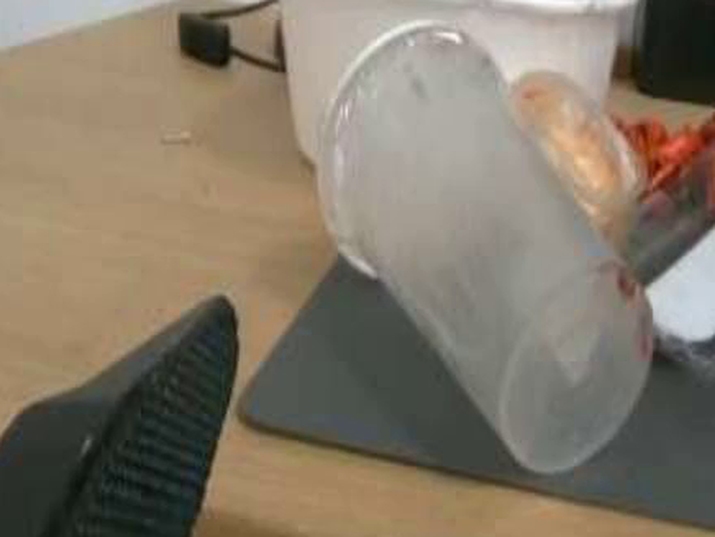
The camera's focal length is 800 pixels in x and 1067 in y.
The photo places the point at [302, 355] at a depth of 30.5 centimetres.
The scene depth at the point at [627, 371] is 24.4 centimetres.
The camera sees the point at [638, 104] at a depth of 66.1 centimetres.
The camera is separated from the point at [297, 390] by 28.7 centimetres.
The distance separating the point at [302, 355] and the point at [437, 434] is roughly 6.3 centimetres.
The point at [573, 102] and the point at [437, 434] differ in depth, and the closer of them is the point at [437, 434].
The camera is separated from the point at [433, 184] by 27.1 centimetres.
